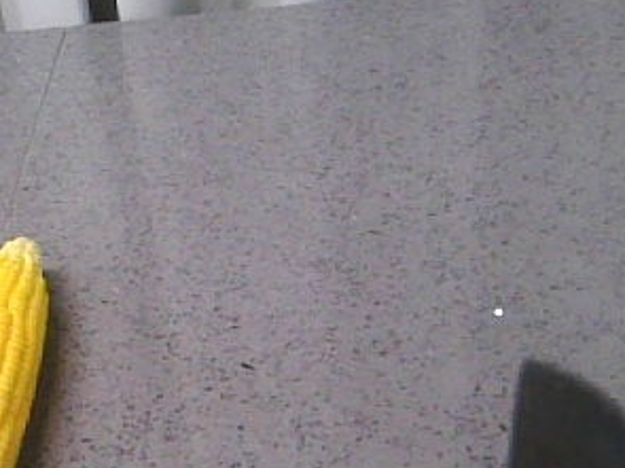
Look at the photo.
- The spot at (198, 7) or the spot at (147, 365): which one is farther away from the camera?
- The spot at (198, 7).
- How far is the spot at (9, 397) from me, looking through this camera? Round it. Write numbers in words.
- Thirty-seven centimetres.
- How far off is the spot at (568, 75) from whoever took this picture? Round it. Write numbers in words.
- Sixty-one centimetres.
